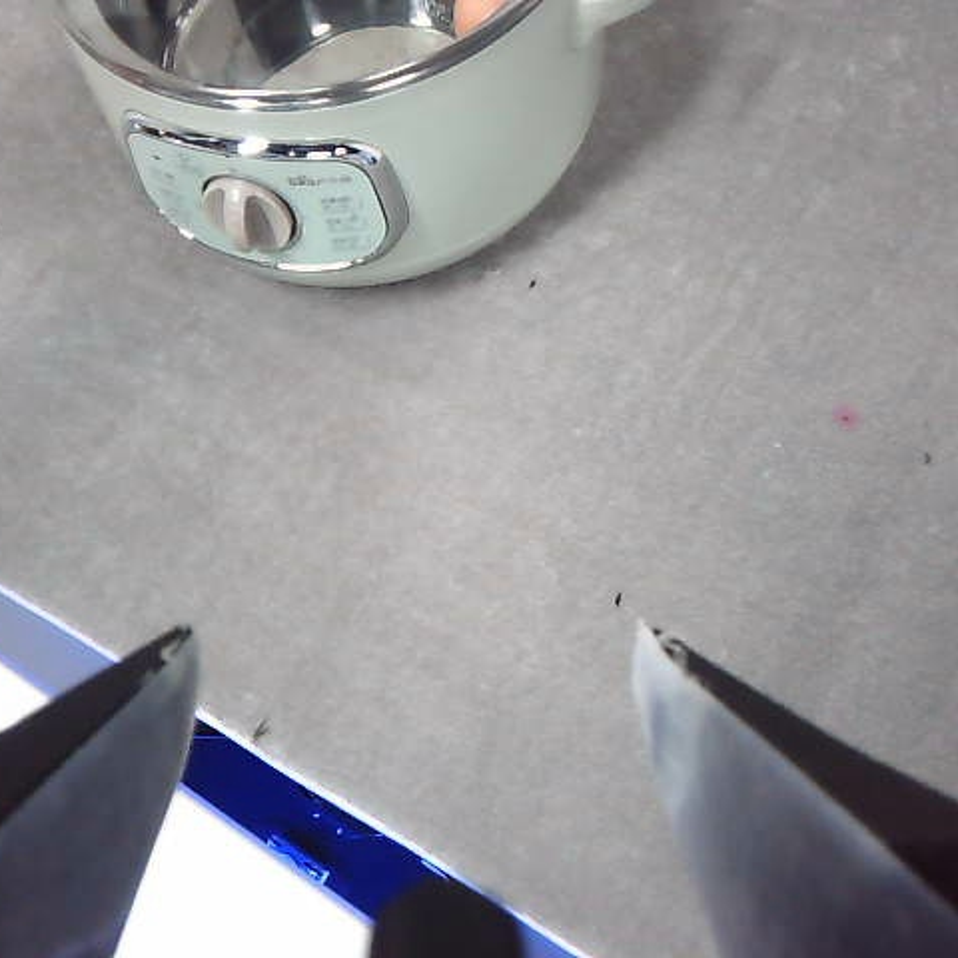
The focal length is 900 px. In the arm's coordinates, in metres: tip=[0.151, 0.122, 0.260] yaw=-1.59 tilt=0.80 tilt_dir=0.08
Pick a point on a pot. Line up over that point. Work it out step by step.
Pot: at (436, 162)
Going straight down, the gripper lands at: (488, 800)
Offset right in the picture ≈ -0.016 m
Offset up in the picture ≈ 0.237 m
Picture right, in the arm's axes = (cos(yaw), sin(yaw)) = (cos(-1.59), sin(-1.59)) = (-0.019, -1.000)
Picture up, in the arm's axes = (-sin(yaw), cos(yaw)) = (1.000, -0.019)
Move = offset right × picture right + offset up × picture up = -0.016 × (-0.019, -1.000) + 0.237 × (1.000, -0.019) = (0.237, 0.011) m
Goal = tip + move = (0.151, 0.122) + (0.237, 0.011) = (0.388, 0.133) m
Distance to move = √(0.237² + 0.011²) = 0.237 m
Lined up to begin with (within 0.02 m)? 0.237 ≥ 0.02, so no
